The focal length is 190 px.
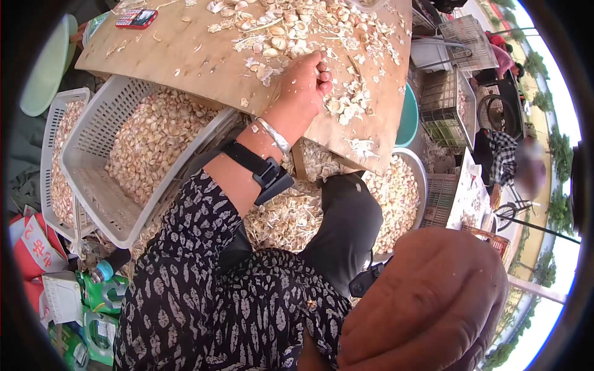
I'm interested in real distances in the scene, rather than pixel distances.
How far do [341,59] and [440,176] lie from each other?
41.29 inches

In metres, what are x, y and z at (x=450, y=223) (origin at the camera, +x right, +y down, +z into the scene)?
(0.784, 0.174, 0.730)

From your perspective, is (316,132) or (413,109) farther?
(413,109)

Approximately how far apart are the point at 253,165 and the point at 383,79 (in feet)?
1.323

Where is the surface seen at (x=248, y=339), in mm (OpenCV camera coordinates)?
(-45, 137, 129)

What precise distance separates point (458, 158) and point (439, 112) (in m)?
0.457

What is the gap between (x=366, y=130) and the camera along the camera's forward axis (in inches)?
15.15

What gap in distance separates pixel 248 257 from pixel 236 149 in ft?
0.707

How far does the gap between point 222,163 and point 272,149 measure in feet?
0.214

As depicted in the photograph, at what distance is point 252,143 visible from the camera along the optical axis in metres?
0.220

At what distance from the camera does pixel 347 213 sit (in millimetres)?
394

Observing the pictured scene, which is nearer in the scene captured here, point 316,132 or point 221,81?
point 221,81

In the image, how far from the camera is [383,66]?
15.09 inches

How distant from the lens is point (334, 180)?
0.522 metres

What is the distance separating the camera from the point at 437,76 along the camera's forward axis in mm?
969

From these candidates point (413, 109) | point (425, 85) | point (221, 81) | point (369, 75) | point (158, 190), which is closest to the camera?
point (221, 81)

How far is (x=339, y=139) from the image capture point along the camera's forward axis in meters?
0.367

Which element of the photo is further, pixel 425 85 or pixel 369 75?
pixel 425 85

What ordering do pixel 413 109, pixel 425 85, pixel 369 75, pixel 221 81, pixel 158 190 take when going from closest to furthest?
pixel 221 81
pixel 158 190
pixel 369 75
pixel 413 109
pixel 425 85

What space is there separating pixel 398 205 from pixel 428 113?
25.97 inches

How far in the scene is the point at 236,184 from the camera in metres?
0.221

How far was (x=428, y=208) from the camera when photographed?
3.118ft

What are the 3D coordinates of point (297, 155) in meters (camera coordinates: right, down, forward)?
(0.000, -0.092, 0.510)
